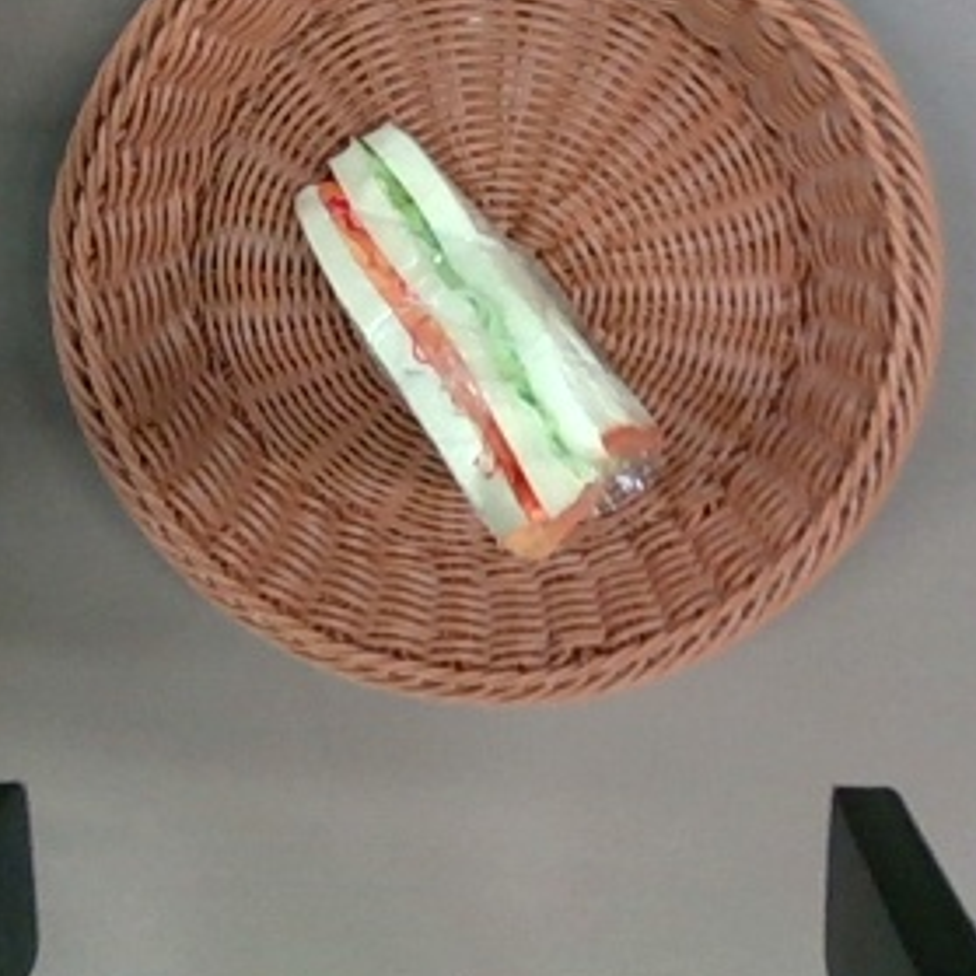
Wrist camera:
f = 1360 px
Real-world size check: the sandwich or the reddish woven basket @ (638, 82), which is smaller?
the sandwich
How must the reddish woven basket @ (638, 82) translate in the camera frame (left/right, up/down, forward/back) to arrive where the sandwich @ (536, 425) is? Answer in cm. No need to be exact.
3 cm left, 11 cm down and 6 cm back
